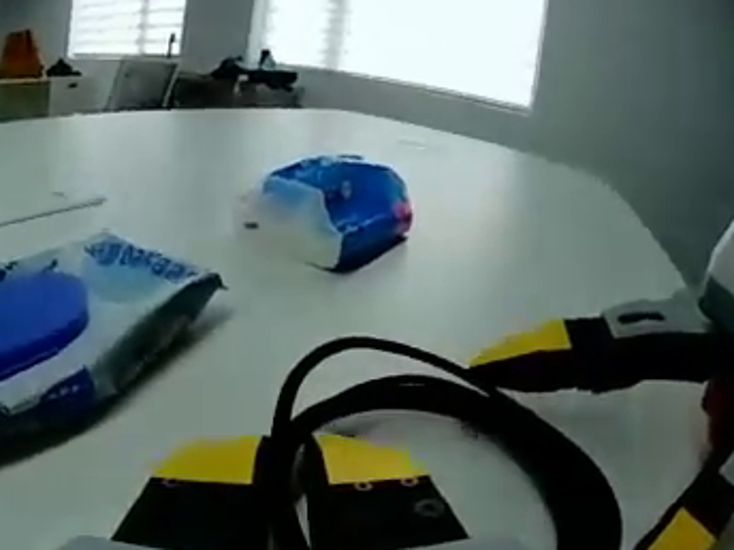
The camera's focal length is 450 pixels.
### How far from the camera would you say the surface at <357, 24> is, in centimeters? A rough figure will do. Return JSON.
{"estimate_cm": 223}

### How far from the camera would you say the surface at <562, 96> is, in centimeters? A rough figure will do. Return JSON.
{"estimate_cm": 189}

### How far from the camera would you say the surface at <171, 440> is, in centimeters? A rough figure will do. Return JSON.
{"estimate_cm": 15}

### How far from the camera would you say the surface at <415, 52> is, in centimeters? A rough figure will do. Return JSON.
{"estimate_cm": 216}

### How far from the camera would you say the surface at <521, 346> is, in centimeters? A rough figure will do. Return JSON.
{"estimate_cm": 21}

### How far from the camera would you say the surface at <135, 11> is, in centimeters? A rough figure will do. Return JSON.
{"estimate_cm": 279}

